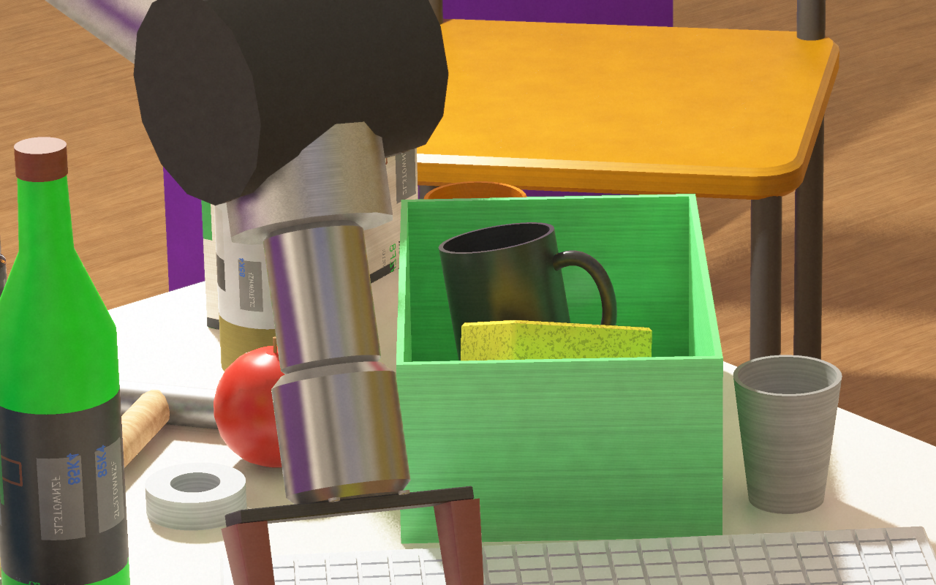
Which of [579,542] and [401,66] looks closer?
[401,66]

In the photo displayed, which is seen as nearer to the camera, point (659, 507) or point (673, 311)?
point (659, 507)

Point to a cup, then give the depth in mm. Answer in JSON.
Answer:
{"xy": [787, 429], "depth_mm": 2548}

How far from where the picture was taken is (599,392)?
251.0 cm

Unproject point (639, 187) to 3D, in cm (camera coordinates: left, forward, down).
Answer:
(-15.3, 365.7, -9.4)

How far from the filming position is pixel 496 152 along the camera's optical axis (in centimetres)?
369.0

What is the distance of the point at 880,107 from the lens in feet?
17.186

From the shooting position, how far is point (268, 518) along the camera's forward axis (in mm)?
1767

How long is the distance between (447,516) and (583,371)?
0.700m

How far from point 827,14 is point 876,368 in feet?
4.251

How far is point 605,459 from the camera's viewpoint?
252.6cm

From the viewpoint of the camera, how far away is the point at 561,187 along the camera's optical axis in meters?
3.671

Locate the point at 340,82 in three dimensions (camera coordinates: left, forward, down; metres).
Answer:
(0.055, 1.778, -0.091)

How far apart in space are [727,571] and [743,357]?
199.7 centimetres

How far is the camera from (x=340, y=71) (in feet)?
5.832

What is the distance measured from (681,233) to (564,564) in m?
0.386

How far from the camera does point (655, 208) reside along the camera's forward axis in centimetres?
278.2

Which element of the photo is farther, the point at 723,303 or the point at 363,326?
the point at 723,303
